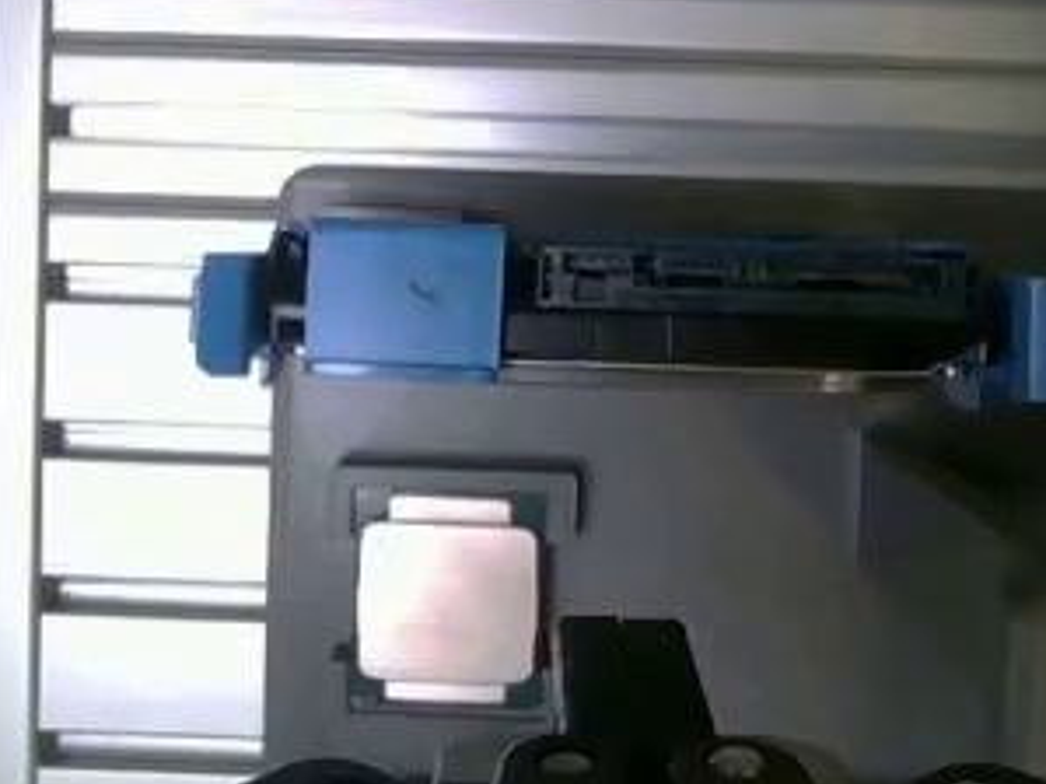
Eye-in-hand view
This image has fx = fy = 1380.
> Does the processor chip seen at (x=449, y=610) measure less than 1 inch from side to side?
No.
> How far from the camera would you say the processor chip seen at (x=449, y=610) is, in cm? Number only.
32.2
